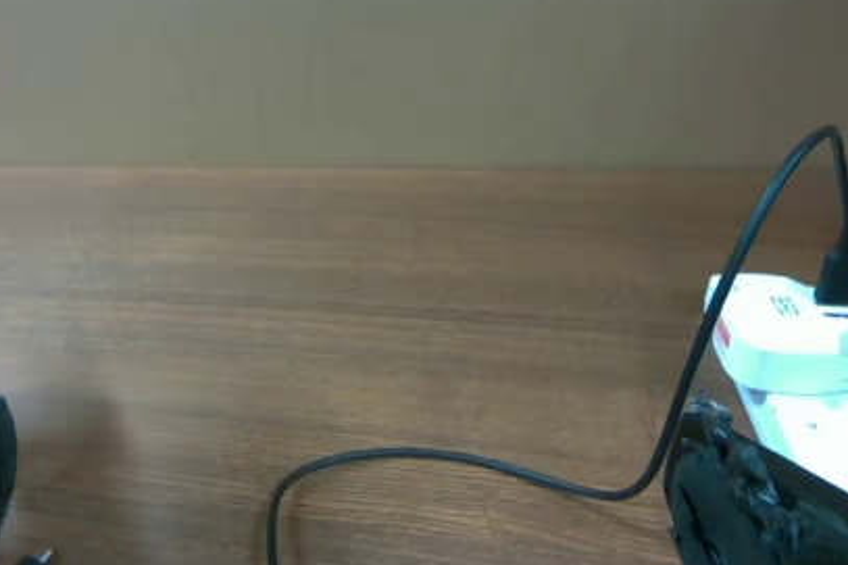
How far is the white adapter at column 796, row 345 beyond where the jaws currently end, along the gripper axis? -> 17.5 cm
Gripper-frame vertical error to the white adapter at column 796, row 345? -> 11.5 cm down
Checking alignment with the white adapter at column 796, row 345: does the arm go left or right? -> right
